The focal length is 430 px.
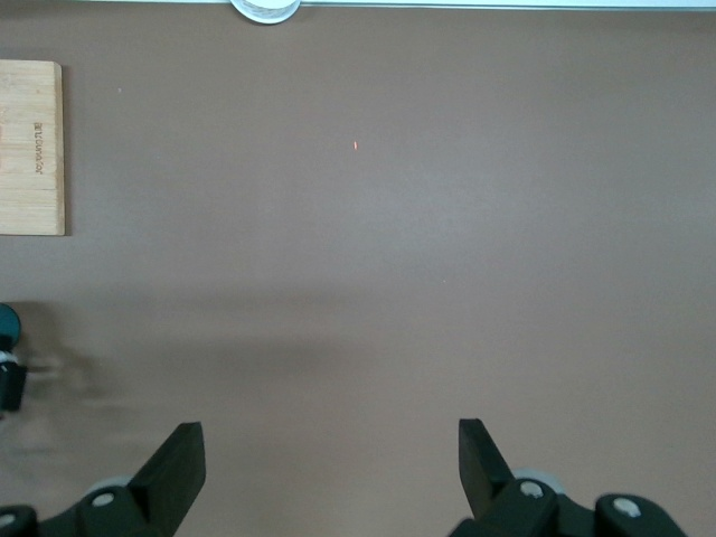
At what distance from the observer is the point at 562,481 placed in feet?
2.099

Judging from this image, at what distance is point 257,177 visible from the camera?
61.9 cm

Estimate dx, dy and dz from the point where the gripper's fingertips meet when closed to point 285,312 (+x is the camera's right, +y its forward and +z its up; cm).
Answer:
(-9.7, 46.3, -0.2)

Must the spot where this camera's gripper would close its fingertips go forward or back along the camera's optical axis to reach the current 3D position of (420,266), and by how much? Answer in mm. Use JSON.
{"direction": "forward", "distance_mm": 462}

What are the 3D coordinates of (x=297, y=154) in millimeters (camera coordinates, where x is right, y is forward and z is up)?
(-91, 618, 165)

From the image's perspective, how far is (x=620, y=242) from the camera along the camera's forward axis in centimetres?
62.5

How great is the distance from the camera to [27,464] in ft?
2.080

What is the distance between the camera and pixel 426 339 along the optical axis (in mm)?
630

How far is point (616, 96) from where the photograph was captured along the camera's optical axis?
61.6 centimetres

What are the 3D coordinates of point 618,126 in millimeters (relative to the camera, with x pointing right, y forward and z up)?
(371, 618, 207)

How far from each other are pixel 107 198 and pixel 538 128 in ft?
2.057

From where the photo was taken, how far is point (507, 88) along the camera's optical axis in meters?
0.615

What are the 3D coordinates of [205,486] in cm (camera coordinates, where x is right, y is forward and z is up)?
(-23.0, 63.6, -32.0)

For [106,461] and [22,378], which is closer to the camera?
[22,378]

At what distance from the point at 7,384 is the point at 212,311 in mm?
272

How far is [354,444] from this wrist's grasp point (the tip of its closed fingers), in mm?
511

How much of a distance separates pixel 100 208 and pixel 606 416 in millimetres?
801

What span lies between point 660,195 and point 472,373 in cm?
37.6

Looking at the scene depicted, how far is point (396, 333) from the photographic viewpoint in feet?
2.064

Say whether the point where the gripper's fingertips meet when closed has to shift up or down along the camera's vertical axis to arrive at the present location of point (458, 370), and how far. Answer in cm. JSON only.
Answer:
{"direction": "down", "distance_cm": 8.7}

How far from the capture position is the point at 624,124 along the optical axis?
24.33 inches

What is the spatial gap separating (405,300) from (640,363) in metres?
0.360

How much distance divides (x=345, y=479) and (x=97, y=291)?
45.4cm
